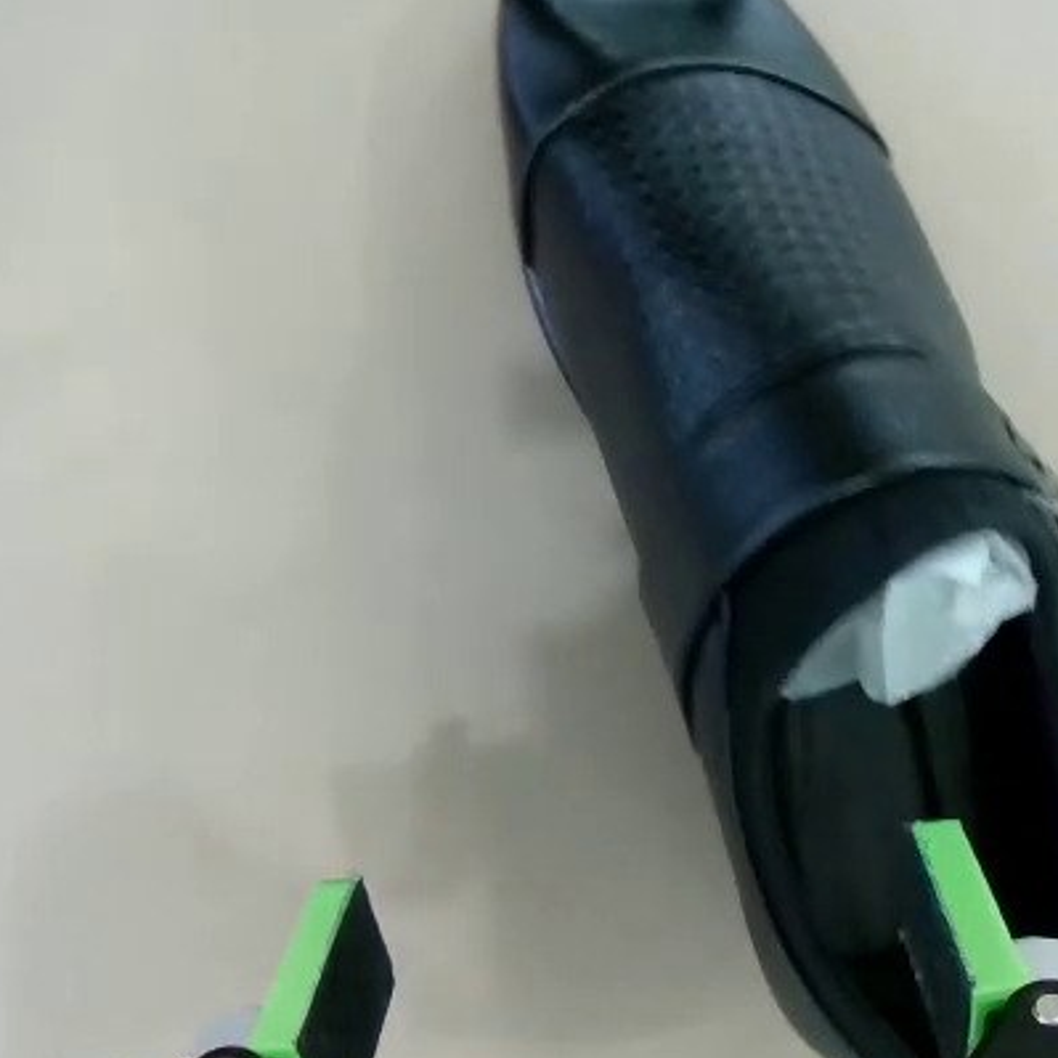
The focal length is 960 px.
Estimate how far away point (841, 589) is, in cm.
13.3
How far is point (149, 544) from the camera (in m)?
0.217
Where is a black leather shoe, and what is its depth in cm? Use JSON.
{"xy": [743, 303], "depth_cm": 15.2}
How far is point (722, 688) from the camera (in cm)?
14.6
